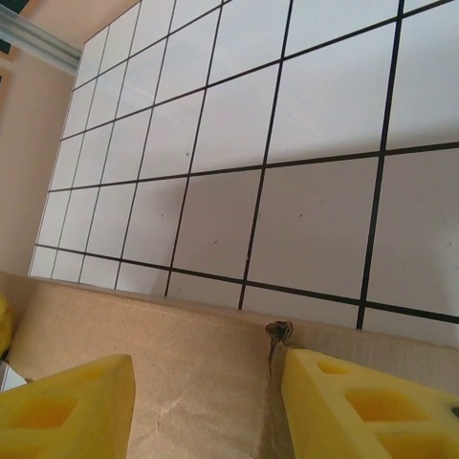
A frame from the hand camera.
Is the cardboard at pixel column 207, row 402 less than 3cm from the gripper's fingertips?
Yes.
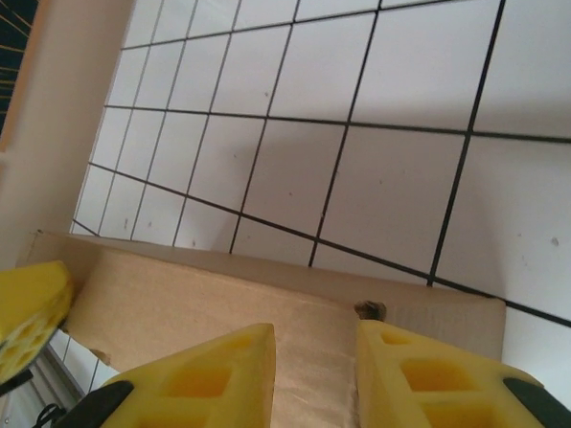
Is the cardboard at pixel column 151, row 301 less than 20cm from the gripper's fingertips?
Yes.
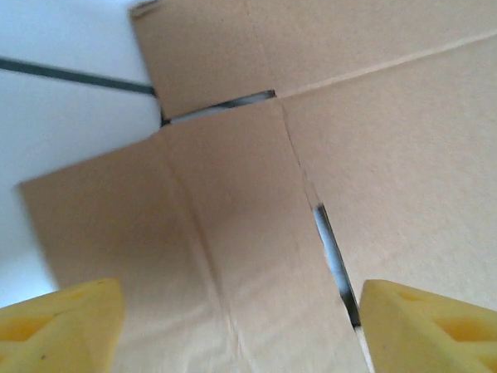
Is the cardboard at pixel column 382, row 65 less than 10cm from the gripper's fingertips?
No.
